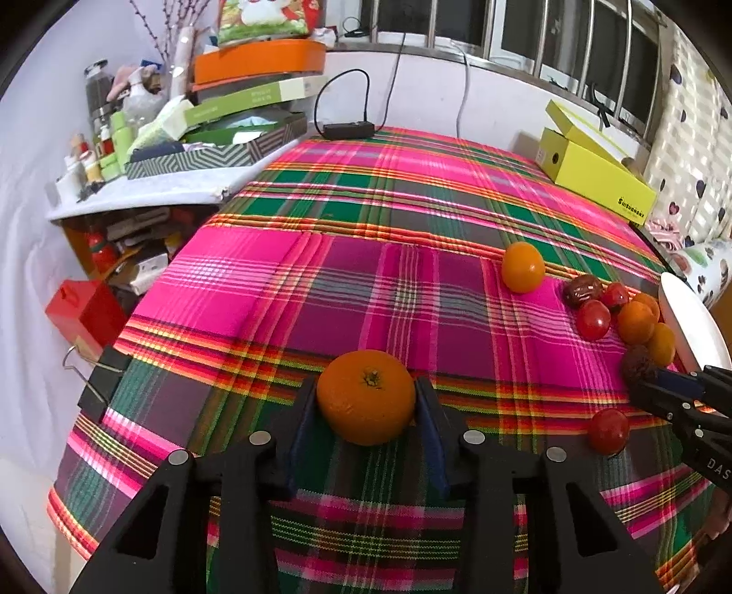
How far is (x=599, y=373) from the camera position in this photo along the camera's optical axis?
0.14m

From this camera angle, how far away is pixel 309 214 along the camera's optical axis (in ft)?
0.77

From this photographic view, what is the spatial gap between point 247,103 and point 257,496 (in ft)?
1.62

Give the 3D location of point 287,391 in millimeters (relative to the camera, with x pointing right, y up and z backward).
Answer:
(-37, -39, -127)

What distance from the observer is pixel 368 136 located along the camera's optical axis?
437 mm

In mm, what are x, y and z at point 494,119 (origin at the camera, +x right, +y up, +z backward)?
(328, 485, -537)

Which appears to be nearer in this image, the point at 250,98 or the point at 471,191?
the point at 471,191

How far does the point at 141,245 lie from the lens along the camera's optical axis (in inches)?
23.72

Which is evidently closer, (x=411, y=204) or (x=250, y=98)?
(x=411, y=204)

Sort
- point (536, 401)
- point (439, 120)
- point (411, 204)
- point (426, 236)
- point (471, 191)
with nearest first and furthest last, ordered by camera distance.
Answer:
point (536, 401)
point (426, 236)
point (411, 204)
point (471, 191)
point (439, 120)

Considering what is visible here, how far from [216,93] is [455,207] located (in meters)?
0.61

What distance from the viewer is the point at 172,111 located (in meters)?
0.32

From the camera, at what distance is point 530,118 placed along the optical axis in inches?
19.74

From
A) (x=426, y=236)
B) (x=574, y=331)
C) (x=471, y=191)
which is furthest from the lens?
(x=471, y=191)

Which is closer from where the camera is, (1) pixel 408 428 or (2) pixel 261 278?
(1) pixel 408 428

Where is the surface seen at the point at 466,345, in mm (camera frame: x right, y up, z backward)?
(57, -19, -150)

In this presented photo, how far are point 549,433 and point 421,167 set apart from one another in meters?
0.34

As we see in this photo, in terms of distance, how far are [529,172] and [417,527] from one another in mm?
556

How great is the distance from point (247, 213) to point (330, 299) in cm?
13.9

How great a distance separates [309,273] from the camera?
0.596ft

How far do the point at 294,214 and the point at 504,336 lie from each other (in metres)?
0.20

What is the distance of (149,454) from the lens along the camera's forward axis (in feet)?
0.31

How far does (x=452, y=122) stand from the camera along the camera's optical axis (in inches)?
22.62
